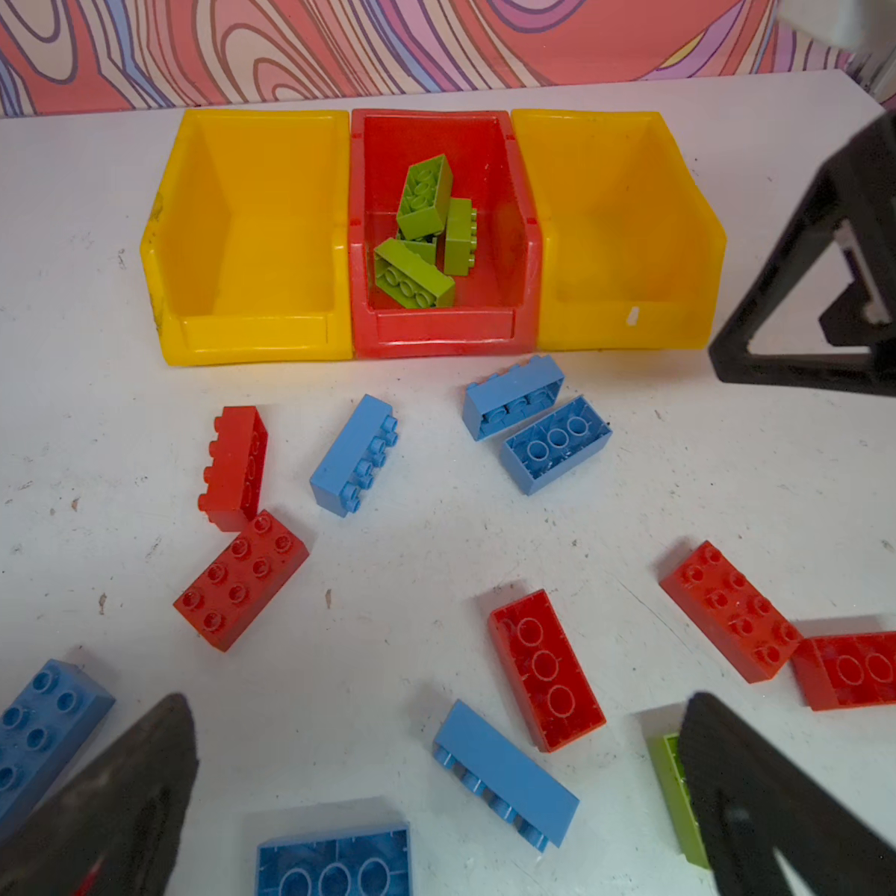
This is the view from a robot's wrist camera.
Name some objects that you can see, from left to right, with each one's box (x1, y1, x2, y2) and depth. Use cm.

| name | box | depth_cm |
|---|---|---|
| yellow plastic bin | [141, 109, 352, 365] | 40.8 |
| red toy brick | [174, 511, 309, 651] | 26.0 |
| red toy brick | [197, 406, 267, 532] | 27.4 |
| blue toy brick | [310, 395, 398, 517] | 28.6 |
| red plastic bin | [349, 110, 542, 358] | 33.0 |
| green toy brick | [374, 238, 455, 309] | 36.4 |
| green toy brick | [396, 155, 452, 240] | 37.2 |
| blue toy brick | [435, 700, 579, 851] | 21.5 |
| green toy brick | [443, 199, 477, 276] | 37.9 |
| blue toy brick | [463, 355, 564, 441] | 31.0 |
| red toy brick | [489, 591, 606, 752] | 24.5 |
| blue toy brick | [500, 396, 612, 495] | 31.0 |
| yellow plastic bin | [512, 110, 726, 350] | 42.0 |
| red toy brick | [661, 541, 801, 683] | 26.6 |

